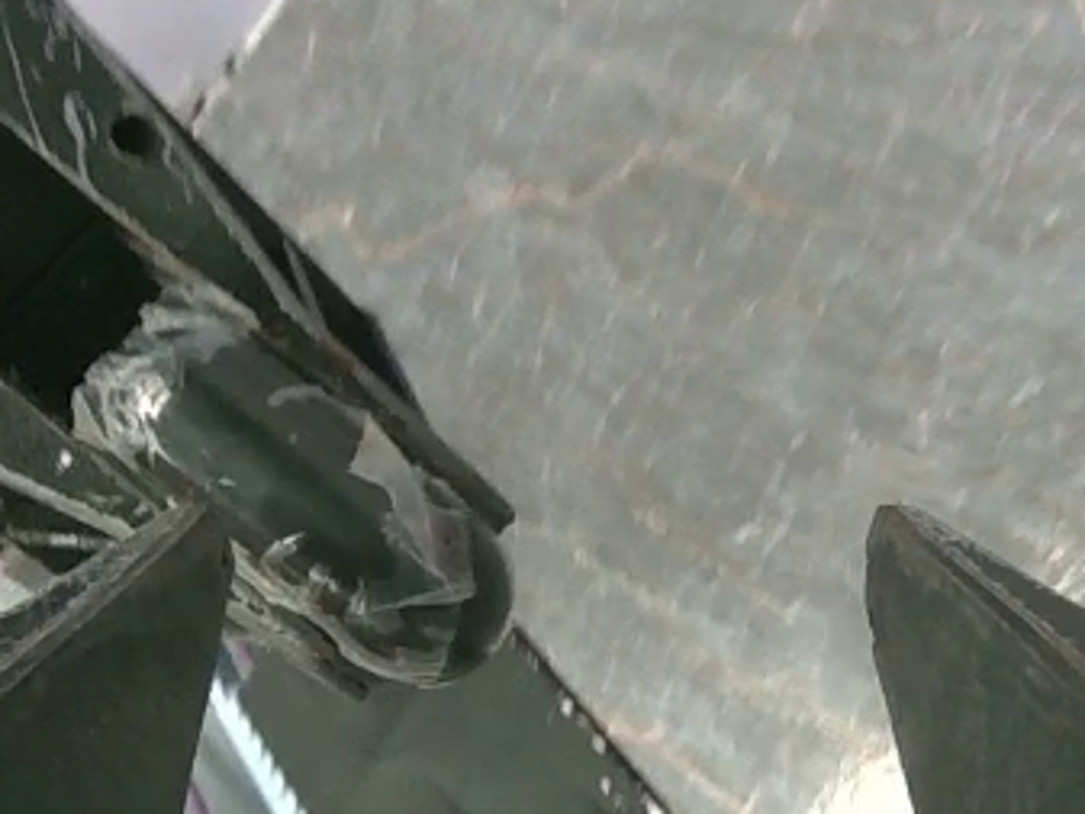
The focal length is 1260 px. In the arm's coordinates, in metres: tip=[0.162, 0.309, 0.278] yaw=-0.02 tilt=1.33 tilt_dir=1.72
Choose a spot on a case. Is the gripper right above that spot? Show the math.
Case: at (381, 567)
Spot straight below the gripper: (1078, 743)
Gap right in the image ≈ -0.022 m
Gap up in the image ≈ -0.001 m
Image right, in the arm's axes = (cos(yaw), sin(yaw)) = (cos(-0.02), sin(-0.02)) = (1.000, -0.020)
Image up, in the arm's axes = (-sin(yaw), cos(yaw)) = (0.020, 1.000)
Move = gap right × image right + gap up × image up = -0.022 × (1.000, -0.020) + (-0.001) × (0.020, 1.000) = (-0.022, -0.001) m
New position = tip + move = (0.162, 0.309) + (-0.022, -0.001) = (0.140, 0.308) m
Length of the move = √((-0.022)² + (-0.001)²) = 0.022 m
Lined up (within 0.02 m)? 0.022 ≥ 0.02, so no
